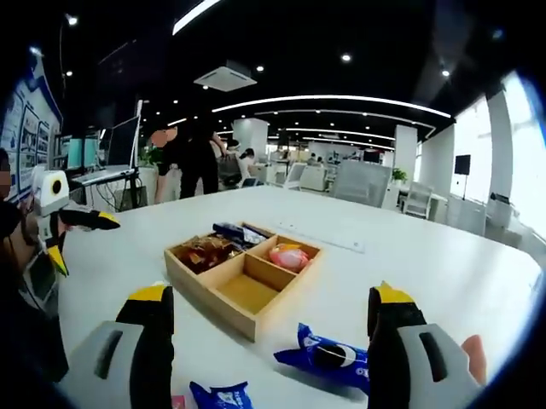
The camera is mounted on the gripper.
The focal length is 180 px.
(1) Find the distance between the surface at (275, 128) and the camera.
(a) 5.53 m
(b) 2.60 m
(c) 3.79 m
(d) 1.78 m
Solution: a
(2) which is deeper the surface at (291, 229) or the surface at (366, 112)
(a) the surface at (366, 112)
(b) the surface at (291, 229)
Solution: a
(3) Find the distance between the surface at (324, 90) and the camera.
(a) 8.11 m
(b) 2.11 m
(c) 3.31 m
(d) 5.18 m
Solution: c
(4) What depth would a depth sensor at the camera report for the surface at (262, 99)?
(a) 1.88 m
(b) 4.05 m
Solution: b
